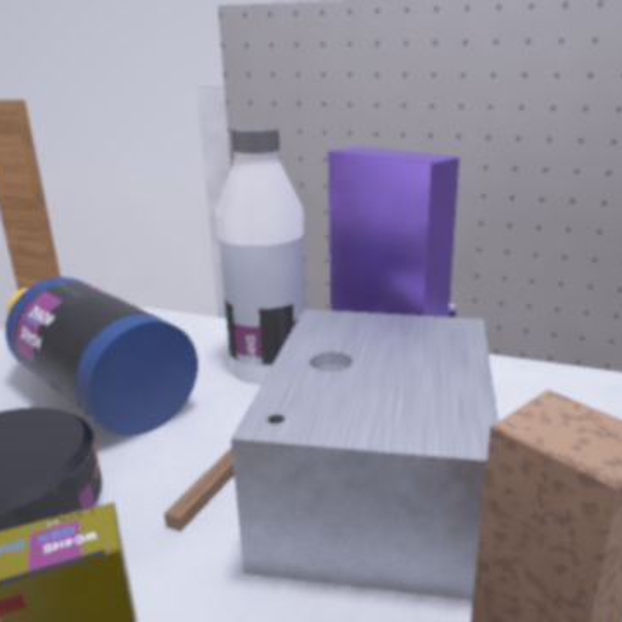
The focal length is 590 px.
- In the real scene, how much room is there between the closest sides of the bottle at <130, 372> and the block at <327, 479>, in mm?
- 67 mm.
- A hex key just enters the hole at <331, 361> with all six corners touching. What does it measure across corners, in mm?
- 21 mm.
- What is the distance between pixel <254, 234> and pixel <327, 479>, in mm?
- 183 mm.
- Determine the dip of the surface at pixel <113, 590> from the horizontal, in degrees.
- 90°.
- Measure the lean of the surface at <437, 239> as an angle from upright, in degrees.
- 0°.
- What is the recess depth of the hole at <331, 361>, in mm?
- 7 mm.
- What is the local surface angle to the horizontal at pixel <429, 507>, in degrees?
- 90°.
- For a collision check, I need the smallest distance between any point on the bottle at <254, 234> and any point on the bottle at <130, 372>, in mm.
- 37 mm.
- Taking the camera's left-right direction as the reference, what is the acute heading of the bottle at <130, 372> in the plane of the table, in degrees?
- 45°.
